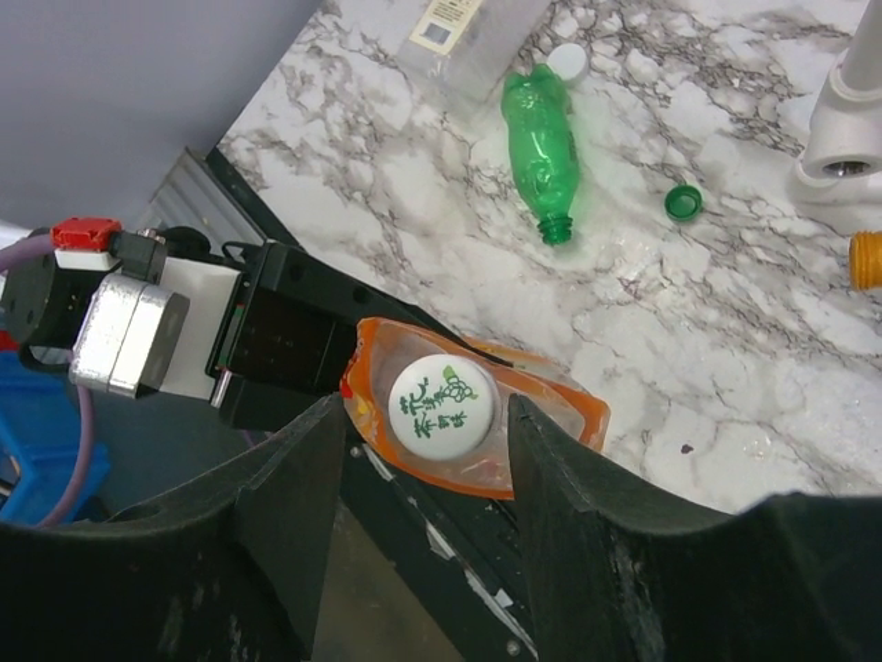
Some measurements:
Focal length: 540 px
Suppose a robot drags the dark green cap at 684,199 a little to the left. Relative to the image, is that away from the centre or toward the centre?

toward the centre

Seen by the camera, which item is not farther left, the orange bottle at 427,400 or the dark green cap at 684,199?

the dark green cap

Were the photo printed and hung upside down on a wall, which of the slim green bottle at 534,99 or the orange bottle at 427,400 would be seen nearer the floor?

the slim green bottle

